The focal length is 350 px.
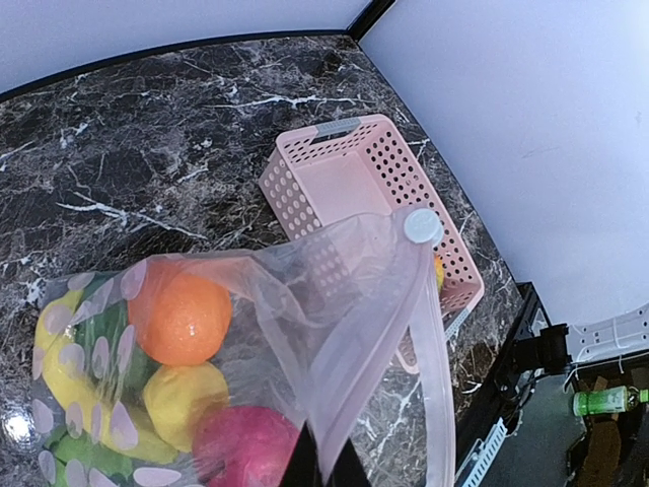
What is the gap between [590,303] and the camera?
2.011 feet

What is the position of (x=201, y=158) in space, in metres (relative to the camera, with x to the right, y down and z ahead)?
(-0.138, -0.104, 0.395)

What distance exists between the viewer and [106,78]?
358 millimetres

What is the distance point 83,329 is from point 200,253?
5.88 inches

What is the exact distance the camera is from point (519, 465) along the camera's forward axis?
50.2cm

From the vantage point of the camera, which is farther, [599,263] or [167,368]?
[599,263]

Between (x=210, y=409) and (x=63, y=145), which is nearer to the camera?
(x=210, y=409)

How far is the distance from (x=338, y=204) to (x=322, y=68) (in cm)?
28.4

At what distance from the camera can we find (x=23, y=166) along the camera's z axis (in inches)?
10.90

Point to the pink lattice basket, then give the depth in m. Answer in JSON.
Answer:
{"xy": [355, 183], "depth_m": 0.509}

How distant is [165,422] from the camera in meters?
0.197

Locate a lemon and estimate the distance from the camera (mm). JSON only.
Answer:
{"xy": [184, 401], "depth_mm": 204}

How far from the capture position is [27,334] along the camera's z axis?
23.9cm

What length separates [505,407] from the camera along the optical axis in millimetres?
529

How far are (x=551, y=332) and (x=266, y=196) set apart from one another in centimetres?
51.1

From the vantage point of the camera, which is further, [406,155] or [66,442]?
[406,155]

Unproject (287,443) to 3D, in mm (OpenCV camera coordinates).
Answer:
(-17, 118, 184)

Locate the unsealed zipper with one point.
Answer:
(431, 346)

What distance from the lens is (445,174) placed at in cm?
66.0

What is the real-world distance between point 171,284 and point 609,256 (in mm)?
785
